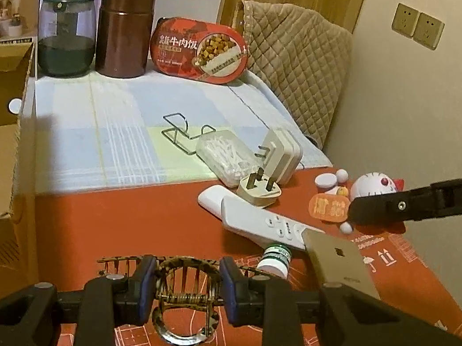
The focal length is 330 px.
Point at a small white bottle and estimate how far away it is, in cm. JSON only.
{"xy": [275, 257], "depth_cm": 30.6}
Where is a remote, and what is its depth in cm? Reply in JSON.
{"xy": [265, 222], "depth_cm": 33.4}
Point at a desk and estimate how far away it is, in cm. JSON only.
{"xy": [119, 220], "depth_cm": 35.2}
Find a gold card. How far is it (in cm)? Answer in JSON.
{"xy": [339, 260], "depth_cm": 32.4}
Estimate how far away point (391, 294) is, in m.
0.324
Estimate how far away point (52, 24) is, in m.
0.535
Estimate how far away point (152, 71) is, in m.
0.699
